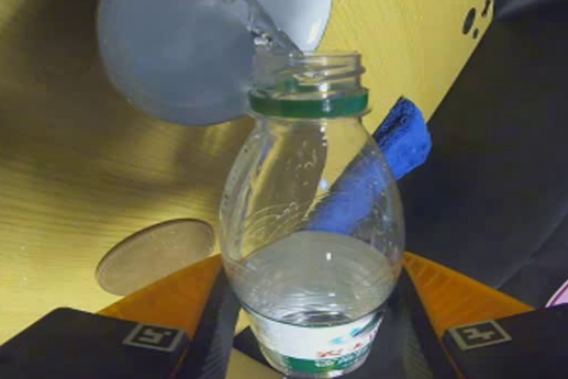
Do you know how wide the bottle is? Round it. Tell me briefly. The width across the bottle works out to 6 centimetres.
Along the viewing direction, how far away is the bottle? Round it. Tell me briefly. The distance between the lens and the bottle is 10 centimetres.
